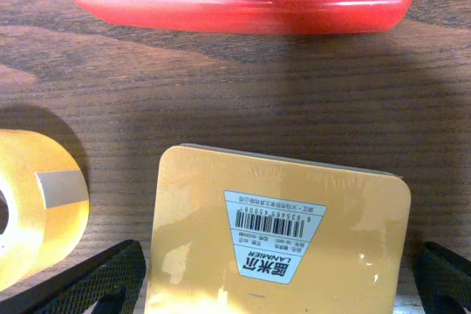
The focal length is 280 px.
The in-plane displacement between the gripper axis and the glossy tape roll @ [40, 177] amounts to 3.0 in to the left and 1.0 in up.
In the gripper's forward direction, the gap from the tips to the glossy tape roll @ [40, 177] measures 0.3 in.
